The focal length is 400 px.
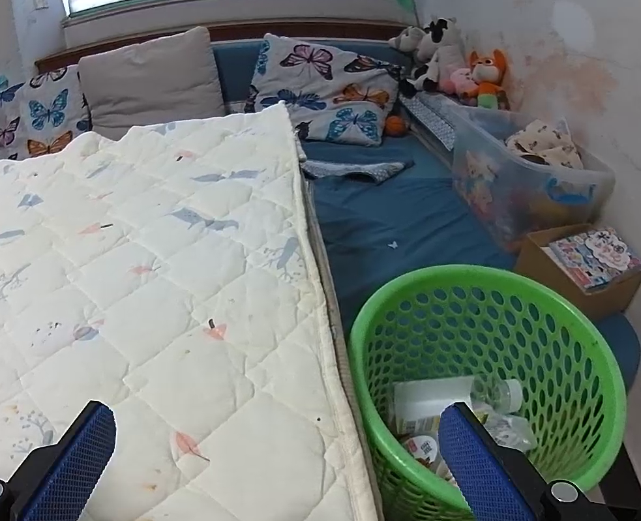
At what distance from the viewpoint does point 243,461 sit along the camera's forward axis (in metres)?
0.21

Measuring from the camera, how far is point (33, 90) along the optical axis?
1.34m

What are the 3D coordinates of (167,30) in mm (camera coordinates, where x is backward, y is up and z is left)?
(-1922, 1348, 829)

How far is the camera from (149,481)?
18.9cm

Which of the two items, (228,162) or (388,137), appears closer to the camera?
(228,162)

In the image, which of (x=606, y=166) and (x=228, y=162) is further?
(x=606, y=166)

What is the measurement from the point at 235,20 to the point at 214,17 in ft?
0.41

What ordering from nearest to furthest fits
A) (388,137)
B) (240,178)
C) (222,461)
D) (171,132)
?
(222,461) → (240,178) → (171,132) → (388,137)

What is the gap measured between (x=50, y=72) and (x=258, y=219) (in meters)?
1.71

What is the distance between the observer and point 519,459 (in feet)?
0.25

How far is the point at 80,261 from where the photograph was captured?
0.35 metres

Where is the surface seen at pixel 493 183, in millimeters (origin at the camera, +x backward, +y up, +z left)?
(-921, 194, -431)

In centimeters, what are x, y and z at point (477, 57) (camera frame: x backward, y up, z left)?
(-128.1, 75.9, -59.8)

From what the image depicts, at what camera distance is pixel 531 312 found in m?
0.40

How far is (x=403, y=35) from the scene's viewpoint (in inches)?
61.54

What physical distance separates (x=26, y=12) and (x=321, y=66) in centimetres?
161.9

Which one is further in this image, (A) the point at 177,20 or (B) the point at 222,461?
(A) the point at 177,20

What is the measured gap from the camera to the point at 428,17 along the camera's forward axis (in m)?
1.68

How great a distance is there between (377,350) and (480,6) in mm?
1512

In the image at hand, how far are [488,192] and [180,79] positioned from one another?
1.23 meters

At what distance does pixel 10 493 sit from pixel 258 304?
0.26 meters

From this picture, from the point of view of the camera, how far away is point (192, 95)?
58.35 inches

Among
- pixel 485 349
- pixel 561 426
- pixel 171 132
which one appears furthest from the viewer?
pixel 171 132
